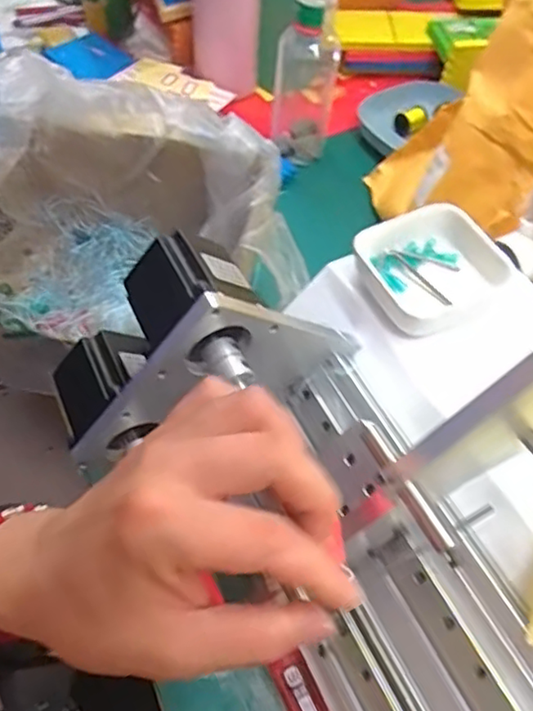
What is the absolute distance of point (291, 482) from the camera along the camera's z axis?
24.4 centimetres

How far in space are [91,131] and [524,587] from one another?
0.445 m

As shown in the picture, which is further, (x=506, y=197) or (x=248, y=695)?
(x=506, y=197)

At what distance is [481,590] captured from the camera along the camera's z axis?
12.55 inches

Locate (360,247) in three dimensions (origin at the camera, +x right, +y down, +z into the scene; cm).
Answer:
(6.1, -7.1, 41.4)

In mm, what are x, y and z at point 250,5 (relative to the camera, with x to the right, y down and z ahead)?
(-19, -399, 705)

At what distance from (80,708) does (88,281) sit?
0.360 m

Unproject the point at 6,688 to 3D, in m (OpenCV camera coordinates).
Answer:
(-0.125, 0.160, 0.294)

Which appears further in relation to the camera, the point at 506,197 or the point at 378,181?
the point at 378,181

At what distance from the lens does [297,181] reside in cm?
69.9

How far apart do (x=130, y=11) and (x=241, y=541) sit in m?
0.819

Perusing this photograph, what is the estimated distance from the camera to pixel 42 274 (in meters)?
0.557

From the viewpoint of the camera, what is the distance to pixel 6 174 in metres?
0.472

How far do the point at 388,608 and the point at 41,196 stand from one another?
43.7 cm

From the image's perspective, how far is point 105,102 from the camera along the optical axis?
50.6cm

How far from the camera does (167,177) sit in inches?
20.80

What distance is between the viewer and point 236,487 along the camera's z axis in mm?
244

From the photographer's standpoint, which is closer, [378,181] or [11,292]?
[11,292]

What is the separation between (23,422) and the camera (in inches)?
53.53

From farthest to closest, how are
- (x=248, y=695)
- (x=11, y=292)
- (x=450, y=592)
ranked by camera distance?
(x=11, y=292)
(x=248, y=695)
(x=450, y=592)

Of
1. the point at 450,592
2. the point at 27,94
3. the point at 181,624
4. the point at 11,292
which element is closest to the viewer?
the point at 181,624

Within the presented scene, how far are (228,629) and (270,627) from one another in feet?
0.055
